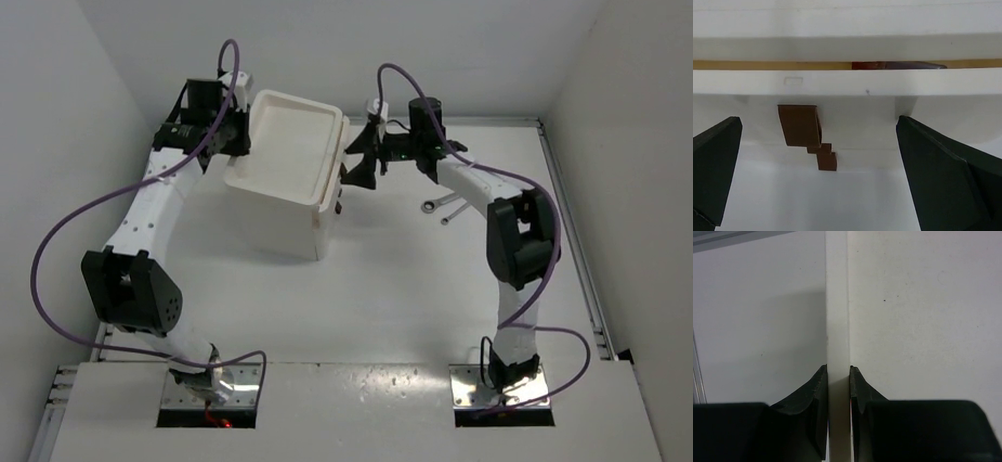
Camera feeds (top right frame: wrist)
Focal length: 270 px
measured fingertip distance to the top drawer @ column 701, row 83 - 63 mm
